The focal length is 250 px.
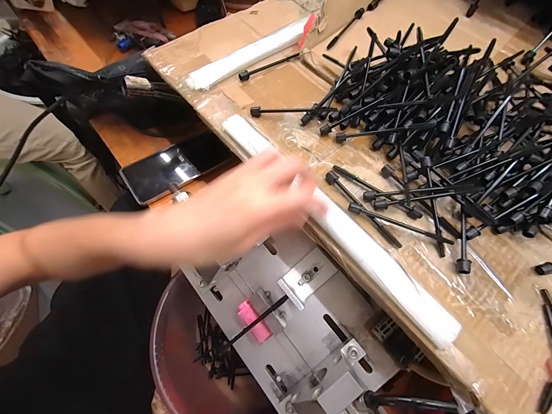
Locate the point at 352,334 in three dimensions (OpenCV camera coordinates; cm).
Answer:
(8.8, 14.7, 28.3)

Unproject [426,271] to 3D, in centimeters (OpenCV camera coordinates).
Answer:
(13.8, 5.9, 22.6)

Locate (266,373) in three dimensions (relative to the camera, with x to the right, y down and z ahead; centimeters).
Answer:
(-1.1, 19.3, 28.4)

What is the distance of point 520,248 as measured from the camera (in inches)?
9.55

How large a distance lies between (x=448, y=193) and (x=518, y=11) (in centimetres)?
36.0

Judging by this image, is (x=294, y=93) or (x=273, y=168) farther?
(x=294, y=93)

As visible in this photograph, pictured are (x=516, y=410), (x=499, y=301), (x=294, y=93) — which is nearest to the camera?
(x=516, y=410)

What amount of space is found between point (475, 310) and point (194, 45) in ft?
1.47

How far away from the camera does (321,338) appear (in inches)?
11.26

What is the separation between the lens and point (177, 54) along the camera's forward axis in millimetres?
343

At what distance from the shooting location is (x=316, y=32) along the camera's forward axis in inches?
13.48

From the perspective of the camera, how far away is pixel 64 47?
0.50m

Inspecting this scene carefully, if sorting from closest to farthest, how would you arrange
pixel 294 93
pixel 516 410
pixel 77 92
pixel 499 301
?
pixel 516 410, pixel 499 301, pixel 294 93, pixel 77 92

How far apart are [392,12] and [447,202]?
0.32 meters

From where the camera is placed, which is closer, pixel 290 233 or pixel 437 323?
pixel 437 323

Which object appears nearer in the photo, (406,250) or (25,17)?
(406,250)

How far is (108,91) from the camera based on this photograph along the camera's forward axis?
14.21 inches

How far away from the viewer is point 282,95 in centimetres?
31.7

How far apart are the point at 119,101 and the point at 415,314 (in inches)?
18.63

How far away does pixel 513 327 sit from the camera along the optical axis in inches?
8.30

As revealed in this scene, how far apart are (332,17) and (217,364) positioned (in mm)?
677

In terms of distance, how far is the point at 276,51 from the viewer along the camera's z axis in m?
0.34

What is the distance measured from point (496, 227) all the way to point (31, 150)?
98.3 cm
